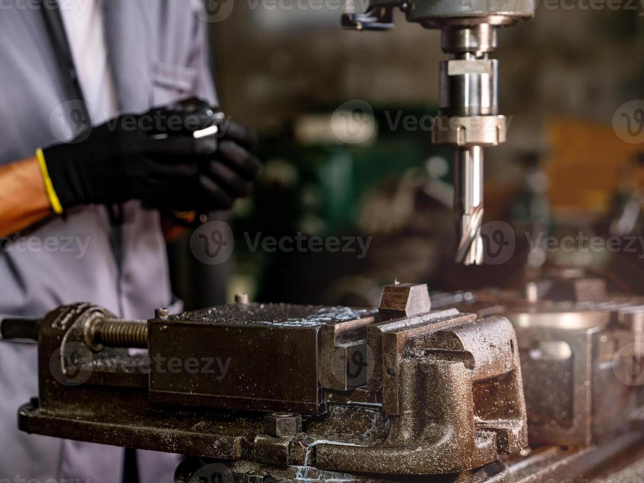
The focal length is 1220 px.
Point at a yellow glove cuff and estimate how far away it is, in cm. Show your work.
Location: (48, 183)
Edge pixels: (37, 149), (58, 214)
Apparent span = √((58 − 37)² + (214 − 149)²) = 68 px
True span ≈ 7.3 cm
Distance from the camera = focal length × true span / apparent span = 1220 × 7.3 / 68 = 131.0 cm
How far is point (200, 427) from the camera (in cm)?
106.1
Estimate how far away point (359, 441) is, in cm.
102.6
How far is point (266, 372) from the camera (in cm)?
103.9
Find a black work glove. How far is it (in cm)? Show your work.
Location: (124, 165)
Edge pixels: (49, 172), (214, 154)
Apparent span = √((214 − 49)² + (172 − 154)²) = 166 px
True span ≈ 17.6 cm
Distance from the camera = focal length × true span / apparent span = 1220 × 17.6 / 166 = 129.3 cm
